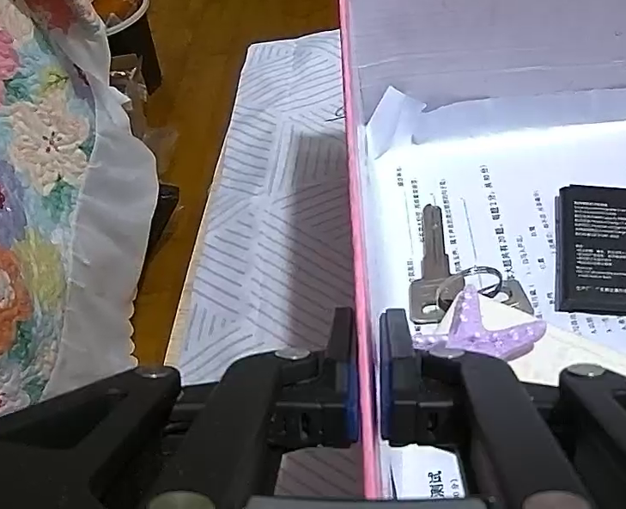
For the point at [138, 144] versus the key @ [430, 266], closer to the camera is the key @ [430, 266].
The distance between the lens and the black battery @ [615, 249] is 242 mm.
From where the picture was taken, the purple star charm @ [482, 331] is about 216 mm away.
Measured from the camera, the closer of the point at [216, 233] and the point at [589, 379] is the point at [589, 379].
Seen from the camera, the point at [19, 67] lies at a depth of 884 mm.
The distance of the point at [217, 37] from the point at [19, 67] is about 921 mm.
In the comparison between the point at [69, 47] and the point at [380, 156], the closer to the camera is the point at [380, 156].
The distance between the lens and the point at [217, 37] is 1724 mm.
